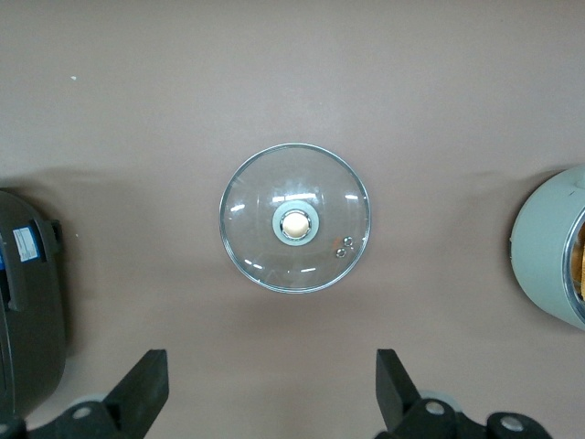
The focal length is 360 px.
true distance the spot at (151, 176) to the spot at (412, 411)	54 cm.
camera depth of the spot at (279, 421)	61 cm.
the spot at (412, 411) vs the spot at (55, 69) closest	The spot at (412, 411).
the spot at (510, 369)/the spot at (543, 215) farther from lens	The spot at (510, 369).
range the spot at (510, 369) to the spot at (453, 199)	31 cm.
